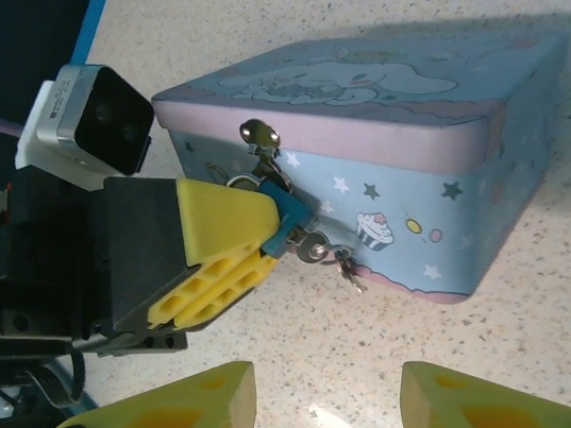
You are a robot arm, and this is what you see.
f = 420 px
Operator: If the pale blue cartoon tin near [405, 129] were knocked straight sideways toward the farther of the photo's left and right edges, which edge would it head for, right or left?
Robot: left
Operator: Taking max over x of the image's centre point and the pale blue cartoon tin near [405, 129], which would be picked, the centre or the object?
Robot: the object
